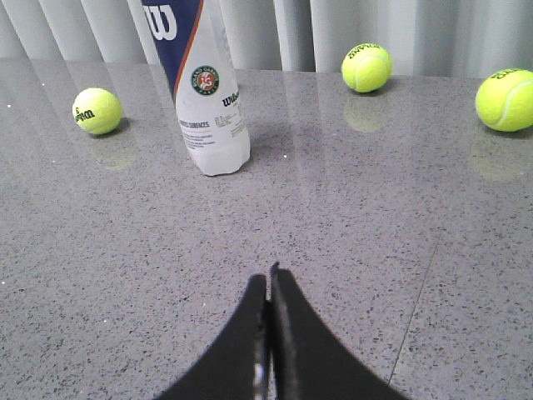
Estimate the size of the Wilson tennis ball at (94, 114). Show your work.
True span ≈ 6.3 cm
Endpoints: (87, 130), (107, 91)
Span in the image = √((107 − 87)² + (130 − 91)²) = 44 px
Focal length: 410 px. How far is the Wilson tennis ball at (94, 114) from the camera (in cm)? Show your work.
Depth = focal length × true span ÷ span in the image = 410 × 6.3 ÷ 44 = 58.7 cm
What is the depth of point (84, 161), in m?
0.554
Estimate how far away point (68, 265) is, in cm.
37.8
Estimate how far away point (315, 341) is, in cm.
7.9
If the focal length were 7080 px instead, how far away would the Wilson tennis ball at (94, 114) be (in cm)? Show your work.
Depth = focal length × true span ÷ span in the image = 7080 × 6.3 ÷ 44 = 1013.7 cm
